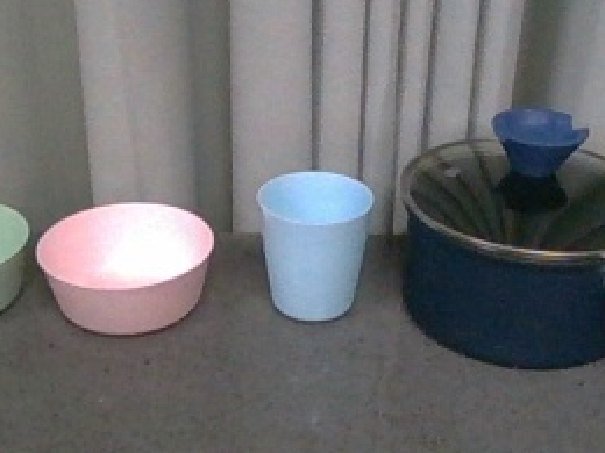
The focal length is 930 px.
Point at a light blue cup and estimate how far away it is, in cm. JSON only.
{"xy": [317, 252], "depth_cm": 58.3}
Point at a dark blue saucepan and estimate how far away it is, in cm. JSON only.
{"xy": [534, 233], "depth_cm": 54.7}
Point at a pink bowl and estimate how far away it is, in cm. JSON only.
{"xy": [126, 263], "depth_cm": 65.7}
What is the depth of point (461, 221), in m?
0.558
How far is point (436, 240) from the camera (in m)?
0.563
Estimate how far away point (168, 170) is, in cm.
70.5
